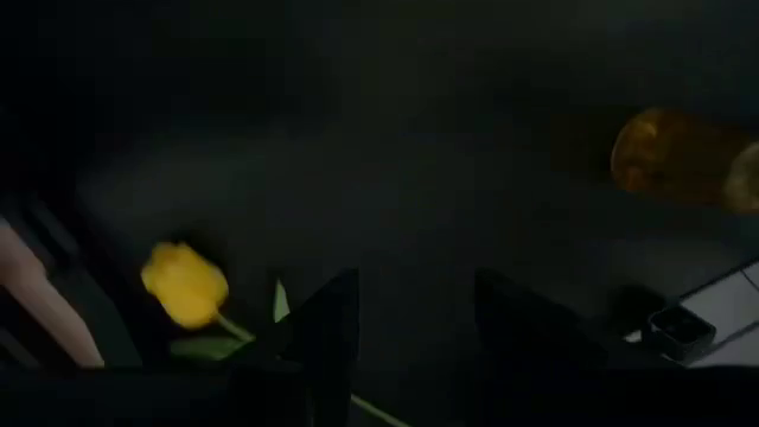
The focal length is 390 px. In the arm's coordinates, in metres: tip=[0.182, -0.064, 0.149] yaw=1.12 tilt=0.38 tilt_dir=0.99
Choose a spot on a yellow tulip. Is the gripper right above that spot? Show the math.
Yellow tulip: pixel (183, 279)
Spot straight below the gripper: (304, 154)
Offset right in the image ≈ -0.084 m
Offset up in the image ≈ -0.064 m
Image right, in the arm's axes = (cos(yaw), sin(yaw)) = (cos(1.12), sin(1.12)) = (0.436, 0.900)
Image up, in the arm's axes = (-sin(yaw), cos(yaw)) = (-0.900, 0.436)
Move = offset right * image right + offset up * image up = -0.084 * (0.436, 0.900) + (-0.064) * (-0.900, 0.436) = (0.021, -0.104) m
Goal = tip + move = (0.182, -0.064) + (0.021, -0.104) = (0.203, -0.168) m
Distance to move = sqrt(0.021^2 + (-0.104)^2) = 0.106 m
Lined up (within 0.02 m)? 0.106 >= 0.02, so no
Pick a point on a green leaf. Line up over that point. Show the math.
Green leaf: pixel (204, 348)
Spot straight below the gripper: (304, 154)
Offset right in the image ≈ -0.084 m
Offset up in the image ≈ -0.133 m
Image right, in the arm's axes = (cos(yaw), sin(yaw)) = (cos(1.12), sin(1.12)) = (0.436, 0.900)
Image up, in the arm's axes = (-sin(yaw), cos(yaw)) = (-0.900, 0.436)
Move = offset right * image right + offset up * image up = -0.084 * (0.436, 0.900) + (-0.133) * (-0.900, 0.436) = (0.083, -0.134) m
Goal = tip + move = (0.182, -0.064) + (0.083, -0.134) = (0.265, -0.198) m
Distance to move = sqrt(0.083^2 + (-0.134)^2) = 0.158 m
Already lined up (within 0.02 m)? 0.158 >= 0.02, so no
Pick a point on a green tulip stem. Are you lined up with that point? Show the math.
Green tulip stem: pixel (235, 330)
Spot straight below the gripper: (304, 154)
Offset right in the image ≈ -0.062 m
Offset up in the image ≈ -0.124 m
Image right, in the arm's axes = (cos(yaw), sin(yaw)) = (cos(1.12), sin(1.12)) = (0.436, 0.900)
Image up, in the arm's axes = (-sin(yaw), cos(yaw)) = (-0.900, 0.436)
Move = offset right * image right + offset up * image up = -0.062 * (0.436, 0.900) + (-0.124) * (-0.900, 0.436) = (0.085, -0.110) m
Goal = tip + move = (0.182, -0.064) + (0.085, -0.110) = (0.267, -0.174) m
Distance to move = sqrt(0.085^2 + (-0.110)^2) = 0.139 m
Lined up (within 0.02 m)? 0.139 >= 0.02, so no
